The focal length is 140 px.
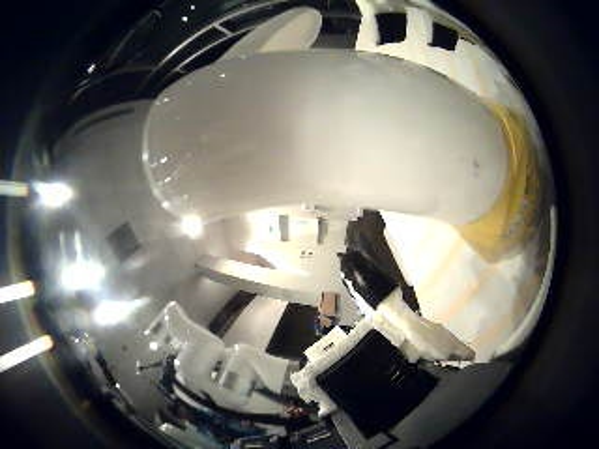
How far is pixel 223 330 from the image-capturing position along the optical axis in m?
3.10

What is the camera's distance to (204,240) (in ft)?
11.11

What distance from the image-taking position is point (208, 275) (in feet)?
10.53

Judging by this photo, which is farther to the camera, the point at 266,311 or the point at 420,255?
the point at 266,311

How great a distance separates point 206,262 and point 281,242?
6.698 feet

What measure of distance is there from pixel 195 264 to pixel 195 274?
0.25 metres

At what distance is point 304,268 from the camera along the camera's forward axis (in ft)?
10.91

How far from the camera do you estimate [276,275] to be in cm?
296.7

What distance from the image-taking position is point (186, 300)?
105.19 inches

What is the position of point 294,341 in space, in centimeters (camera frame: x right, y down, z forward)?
(-11.3, 326.3, 314.8)

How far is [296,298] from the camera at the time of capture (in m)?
2.70

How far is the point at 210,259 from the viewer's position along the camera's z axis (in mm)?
3297

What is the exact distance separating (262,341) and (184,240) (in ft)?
10.63

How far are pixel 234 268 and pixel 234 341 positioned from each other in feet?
7.00

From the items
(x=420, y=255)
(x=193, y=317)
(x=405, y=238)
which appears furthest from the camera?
(x=193, y=317)

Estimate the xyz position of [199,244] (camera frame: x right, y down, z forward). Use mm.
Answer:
(-2592, 589, 3225)

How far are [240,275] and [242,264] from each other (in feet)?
1.13

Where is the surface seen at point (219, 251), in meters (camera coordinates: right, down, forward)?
(-2.309, 0.881, 3.804)

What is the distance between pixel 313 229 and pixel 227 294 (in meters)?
3.54

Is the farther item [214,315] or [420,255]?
[214,315]

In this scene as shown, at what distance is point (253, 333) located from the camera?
123.23 inches

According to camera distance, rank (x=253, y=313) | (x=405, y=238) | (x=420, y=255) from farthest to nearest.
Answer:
(x=253, y=313)
(x=405, y=238)
(x=420, y=255)

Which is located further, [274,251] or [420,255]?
[274,251]
